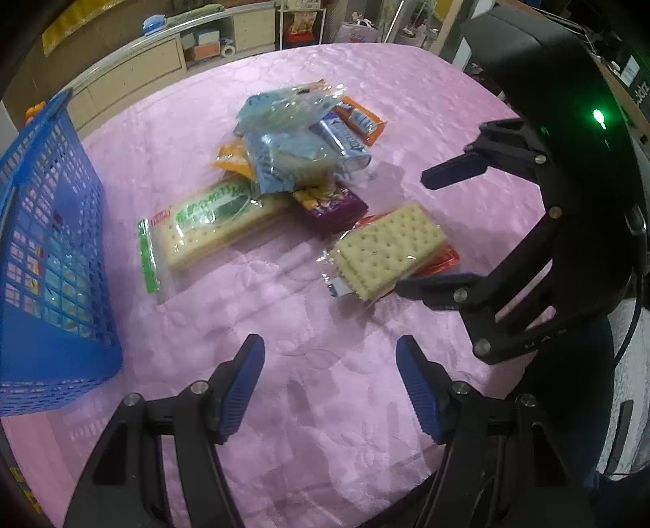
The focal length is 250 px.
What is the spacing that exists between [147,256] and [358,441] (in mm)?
204

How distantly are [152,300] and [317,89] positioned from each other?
0.689 ft

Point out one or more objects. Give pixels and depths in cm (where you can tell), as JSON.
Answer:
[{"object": "green-labelled cracker pack", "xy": [211, 221], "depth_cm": 16.4}, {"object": "blue basket", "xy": [53, 244]}, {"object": "pink tablecloth", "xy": [325, 406], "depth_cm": 14.3}, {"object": "red-wrapped cracker pack", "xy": [388, 250], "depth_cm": 15.4}, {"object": "orange bar", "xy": [364, 120], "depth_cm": 21.9}, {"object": "purple snack bag", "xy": [331, 205], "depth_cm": 17.9}]

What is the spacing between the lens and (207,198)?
17.0 cm

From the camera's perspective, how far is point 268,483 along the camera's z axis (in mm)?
118

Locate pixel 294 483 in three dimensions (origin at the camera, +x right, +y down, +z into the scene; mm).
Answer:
(-22, 140, 120)

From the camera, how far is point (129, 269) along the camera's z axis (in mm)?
157

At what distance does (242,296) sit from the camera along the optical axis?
162 millimetres

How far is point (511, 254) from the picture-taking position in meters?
0.09

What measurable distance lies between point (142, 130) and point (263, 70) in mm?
200

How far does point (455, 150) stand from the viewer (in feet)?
0.81

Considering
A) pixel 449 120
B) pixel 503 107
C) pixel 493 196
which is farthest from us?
pixel 503 107

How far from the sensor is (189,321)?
0.495 ft

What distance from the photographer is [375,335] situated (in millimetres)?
163

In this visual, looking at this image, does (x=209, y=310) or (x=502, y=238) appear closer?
(x=209, y=310)

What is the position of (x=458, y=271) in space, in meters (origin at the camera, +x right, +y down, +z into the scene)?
(0.107, 0.000, 0.187)

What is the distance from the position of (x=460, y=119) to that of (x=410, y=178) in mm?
193

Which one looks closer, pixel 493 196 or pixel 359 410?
pixel 359 410
